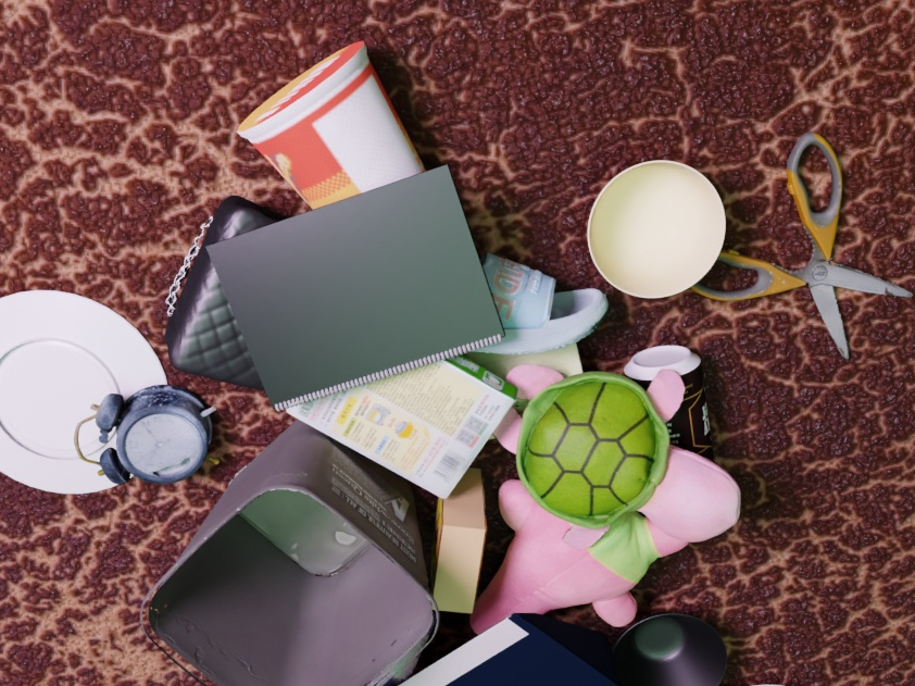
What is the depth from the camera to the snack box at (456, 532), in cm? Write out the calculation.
Edges: (471, 468), (464, 614)
Real size across the view ≈ 14.1 cm
Apparent size = √((471 − 464)² + (614 − 468)²) = 146 px
Focal length ≈ 1000 px
Distance from the camera = focal length × real size / apparent size = 1000 × 14.1 / 146 = 96.6 cm
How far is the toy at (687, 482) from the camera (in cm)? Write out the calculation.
Edges: (500, 490), (739, 490)
Real size across the view ≈ 21.4 cm
Apparent size = 739 − 500 = 239 px
Distance from the camera = focal length × real size / apparent size = 1000 × 21.4 / 239 = 89.5 cm
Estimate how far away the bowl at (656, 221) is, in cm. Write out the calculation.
Edges: (586, 229), (726, 229)
Real size across the view ≈ 12.3 cm
Apparent size = 726 − 586 = 140 px
Distance from the camera = focal length × real size / apparent size = 1000 × 12.3 / 140 = 87.9 cm
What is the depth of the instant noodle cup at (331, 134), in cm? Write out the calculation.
Edges: (237, 133), (374, 67)
Real size across the view ≈ 12.6 cm
Apparent size = √((374 − 237)² + (133 − 67)²) = 152 px
Distance from the camera = focal length × real size / apparent size = 1000 × 12.6 / 152 = 82.9 cm
